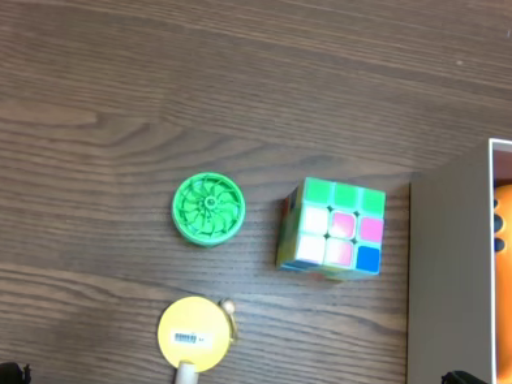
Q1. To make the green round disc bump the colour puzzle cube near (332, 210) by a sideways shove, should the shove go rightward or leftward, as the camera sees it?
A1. Rightward.

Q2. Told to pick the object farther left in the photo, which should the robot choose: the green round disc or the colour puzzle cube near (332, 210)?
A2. The green round disc.

